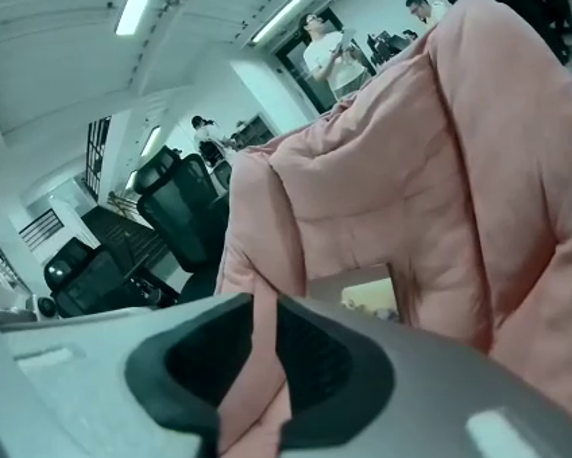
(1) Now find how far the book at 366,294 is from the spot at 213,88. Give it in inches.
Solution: 159.9 inches
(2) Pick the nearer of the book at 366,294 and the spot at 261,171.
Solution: the book at 366,294
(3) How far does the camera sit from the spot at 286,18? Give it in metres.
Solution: 2.868 metres
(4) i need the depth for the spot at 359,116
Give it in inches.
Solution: 11.5 inches
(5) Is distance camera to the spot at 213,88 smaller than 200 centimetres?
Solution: no
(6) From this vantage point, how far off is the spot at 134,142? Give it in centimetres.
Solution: 342.8 centimetres
